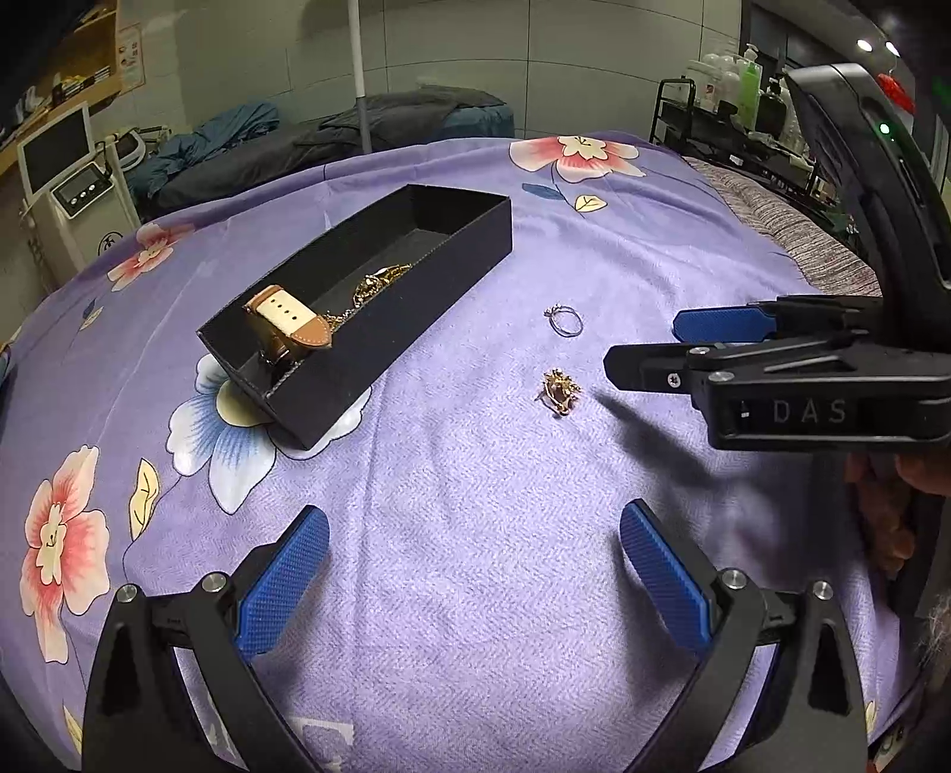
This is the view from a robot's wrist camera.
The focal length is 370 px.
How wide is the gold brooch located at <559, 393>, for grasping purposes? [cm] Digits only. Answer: 1.8
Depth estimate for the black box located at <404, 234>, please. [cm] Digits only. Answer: 27.5
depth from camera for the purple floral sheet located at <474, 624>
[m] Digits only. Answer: 0.107
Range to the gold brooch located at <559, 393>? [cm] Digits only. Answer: 16.3
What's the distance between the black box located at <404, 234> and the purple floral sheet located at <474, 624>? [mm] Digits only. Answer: 278
